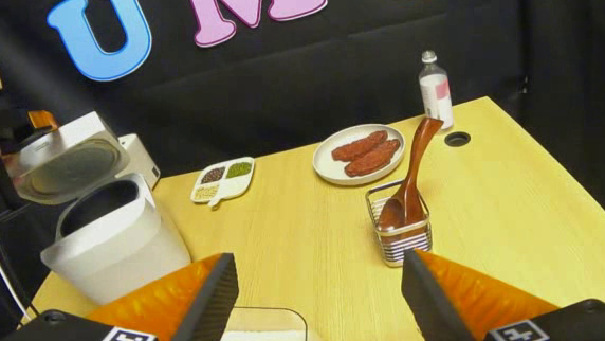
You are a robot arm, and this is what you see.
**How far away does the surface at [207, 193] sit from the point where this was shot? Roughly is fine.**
768mm

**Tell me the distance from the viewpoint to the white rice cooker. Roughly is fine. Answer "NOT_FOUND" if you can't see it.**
442mm

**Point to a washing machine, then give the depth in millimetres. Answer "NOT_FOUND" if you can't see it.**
NOT_FOUND

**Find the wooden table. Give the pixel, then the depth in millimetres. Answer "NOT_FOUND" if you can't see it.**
[535, 228], 396mm

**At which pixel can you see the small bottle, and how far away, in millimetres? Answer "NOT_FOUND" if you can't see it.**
[435, 90], 615mm

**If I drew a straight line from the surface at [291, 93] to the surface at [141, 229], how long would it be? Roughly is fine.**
562mm

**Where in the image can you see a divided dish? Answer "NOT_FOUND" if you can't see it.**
[223, 179]

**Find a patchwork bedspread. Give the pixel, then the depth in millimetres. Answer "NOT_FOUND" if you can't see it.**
NOT_FOUND

